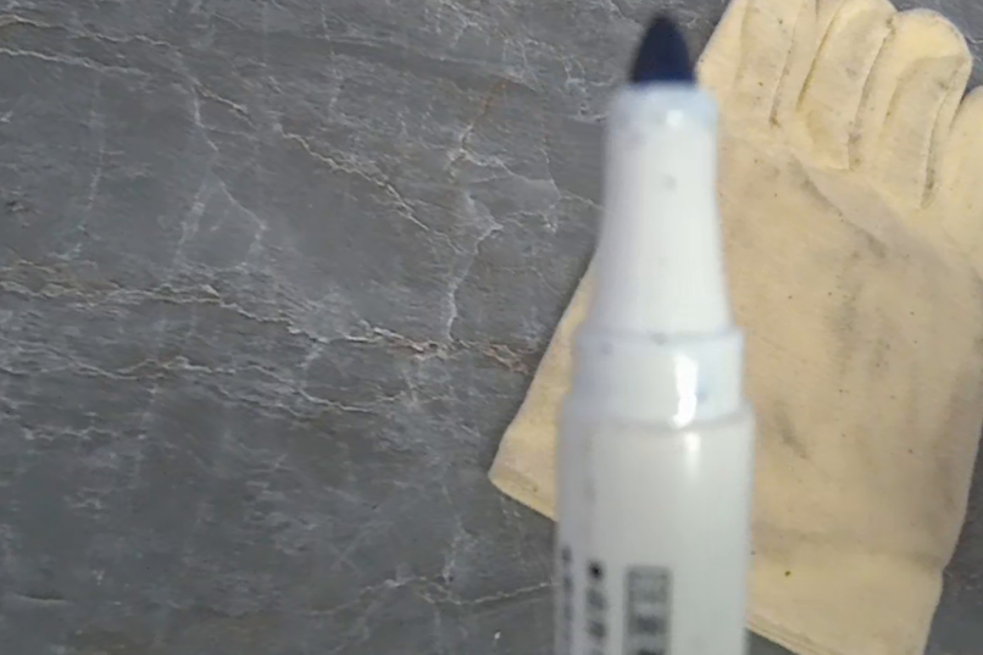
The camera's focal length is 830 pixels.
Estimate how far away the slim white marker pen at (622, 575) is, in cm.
5.7
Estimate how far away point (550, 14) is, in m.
0.281
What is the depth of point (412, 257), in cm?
23.4
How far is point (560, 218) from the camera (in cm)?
25.5
